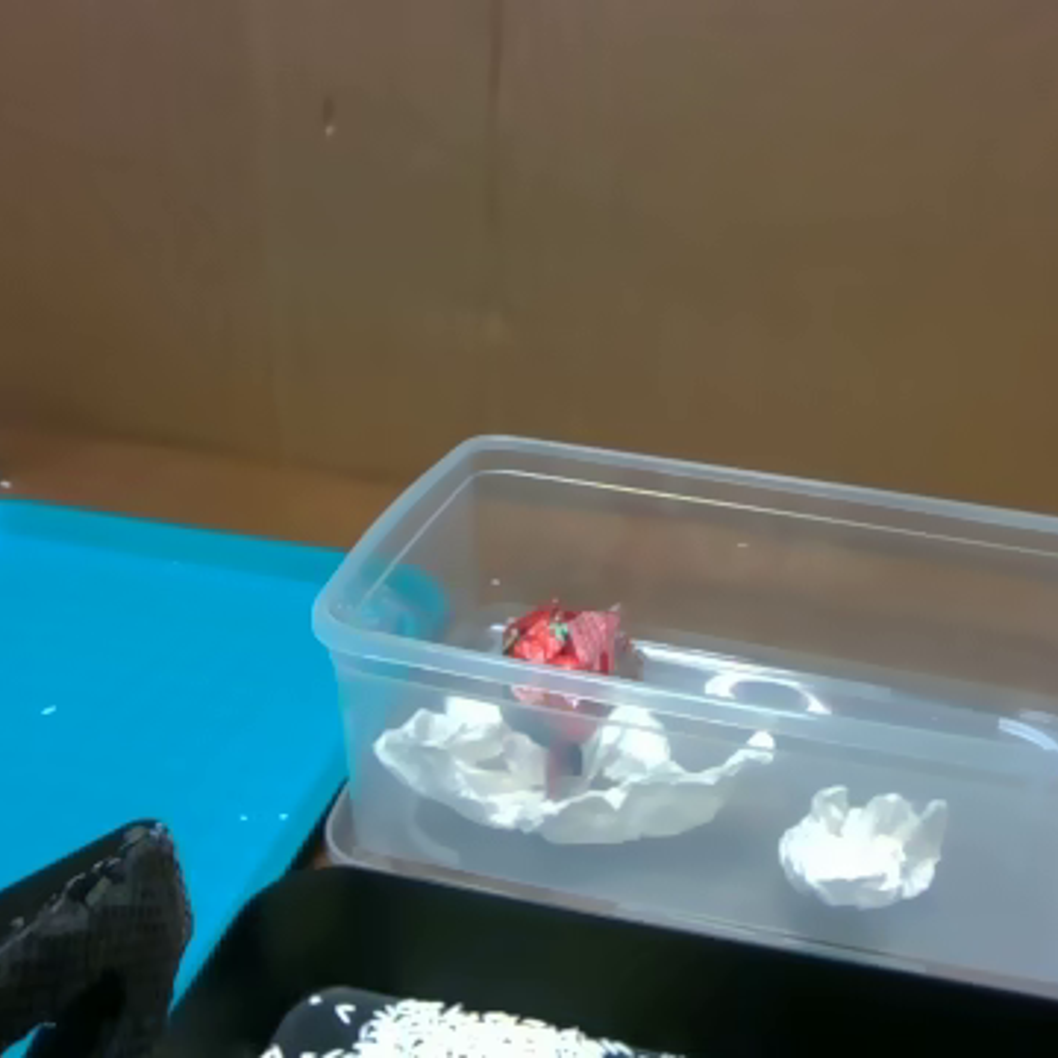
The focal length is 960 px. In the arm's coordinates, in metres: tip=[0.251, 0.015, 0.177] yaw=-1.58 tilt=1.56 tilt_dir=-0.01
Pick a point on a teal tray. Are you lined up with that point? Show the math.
Teal tray: at (27, 674)
Going straight down, the gripper lands: below the picture
Error right in the picture ~ -0.247 m
Error up in the picture ~ 0.273 m
Picture right, in the arm's axes = (cos(yaw), sin(yaw)) = (cos(-1.58), sin(-1.58)) = (-0.009, -1.000)
Picture up, in the arm's axes = (-sin(yaw), cos(yaw)) = (1.000, -0.009)
Move = error right * picture right + error up * picture up = -0.247 * (-0.009, -1.000) + 0.273 * (1.000, -0.009) = (0.275, 0.245) m
New position = tip + move = (0.251, 0.015) + (0.275, 0.245) = (0.526, 0.260) m
Distance to move = sqrt(0.275**2 + 0.245**2) = 0.368 m
Lined up (within 0.02 m)? 0.368 >= 0.02, so no
